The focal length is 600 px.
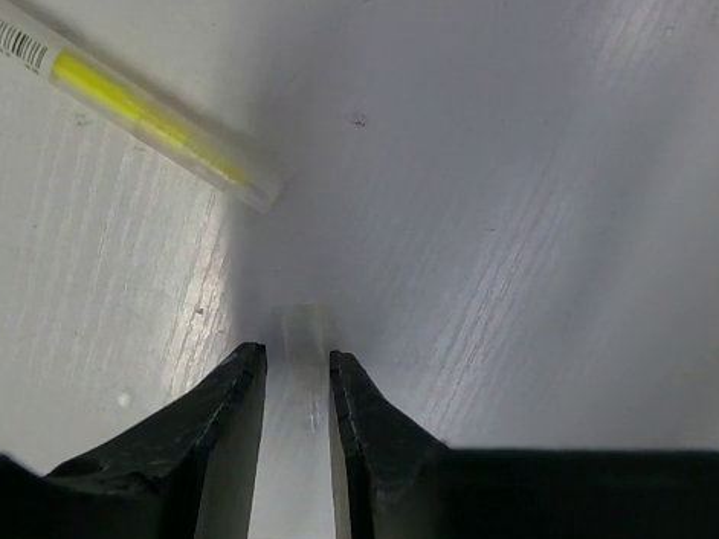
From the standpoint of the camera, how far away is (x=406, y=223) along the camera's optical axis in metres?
0.142

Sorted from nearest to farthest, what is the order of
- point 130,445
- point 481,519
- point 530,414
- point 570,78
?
point 481,519, point 130,445, point 570,78, point 530,414

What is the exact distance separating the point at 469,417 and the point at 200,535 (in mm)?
92

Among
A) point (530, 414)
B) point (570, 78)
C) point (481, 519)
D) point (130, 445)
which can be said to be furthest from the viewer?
point (530, 414)

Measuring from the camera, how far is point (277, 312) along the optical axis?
5.82 inches

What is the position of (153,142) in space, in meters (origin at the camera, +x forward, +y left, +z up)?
(0.128, 0.045, 0.027)

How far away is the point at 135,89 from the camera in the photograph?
12.6cm

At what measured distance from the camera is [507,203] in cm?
14.2

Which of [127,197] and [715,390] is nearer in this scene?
[127,197]

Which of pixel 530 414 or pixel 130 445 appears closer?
pixel 130 445

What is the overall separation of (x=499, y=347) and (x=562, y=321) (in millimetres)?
16

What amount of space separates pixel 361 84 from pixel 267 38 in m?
0.022

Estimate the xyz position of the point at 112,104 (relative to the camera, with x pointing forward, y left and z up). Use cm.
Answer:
(12.5, 5.2, 3.5)

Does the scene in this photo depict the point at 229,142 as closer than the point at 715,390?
Yes

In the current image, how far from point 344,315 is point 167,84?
2.64 inches

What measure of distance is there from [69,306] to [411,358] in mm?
87

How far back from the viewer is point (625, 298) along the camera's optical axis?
0.151 metres

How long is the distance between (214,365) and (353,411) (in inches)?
2.48

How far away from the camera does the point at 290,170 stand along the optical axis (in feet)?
0.449

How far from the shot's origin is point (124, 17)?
12.5 centimetres

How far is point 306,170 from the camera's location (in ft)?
0.450

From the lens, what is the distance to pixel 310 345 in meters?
0.151

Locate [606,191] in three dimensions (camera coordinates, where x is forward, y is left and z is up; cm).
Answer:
(14.2, -5.6, 1.8)
